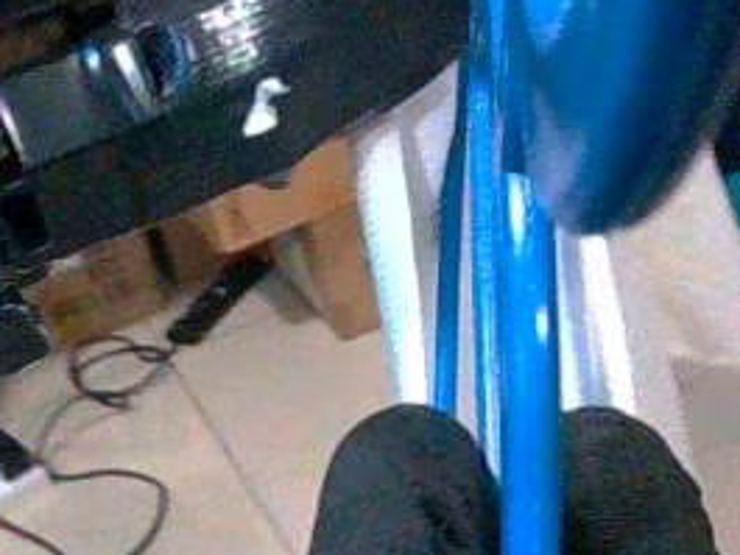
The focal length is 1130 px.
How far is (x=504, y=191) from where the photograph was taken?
74mm

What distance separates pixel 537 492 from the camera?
0.068 meters

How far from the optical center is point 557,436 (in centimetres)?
6.8

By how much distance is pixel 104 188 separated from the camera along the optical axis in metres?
0.144

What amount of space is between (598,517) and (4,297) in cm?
10.3

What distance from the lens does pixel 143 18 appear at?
0.457 ft

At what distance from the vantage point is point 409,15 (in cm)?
14.7

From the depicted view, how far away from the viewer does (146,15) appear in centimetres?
13.9

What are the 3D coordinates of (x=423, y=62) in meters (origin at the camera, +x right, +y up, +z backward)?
(0.007, 0.028, -0.150)

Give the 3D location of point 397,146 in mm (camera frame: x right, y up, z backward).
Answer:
(4, 18, -157)

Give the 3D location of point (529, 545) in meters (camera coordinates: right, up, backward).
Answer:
(0.010, -0.016, -0.067)

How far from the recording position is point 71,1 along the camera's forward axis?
173mm

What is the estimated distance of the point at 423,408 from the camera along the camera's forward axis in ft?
0.281
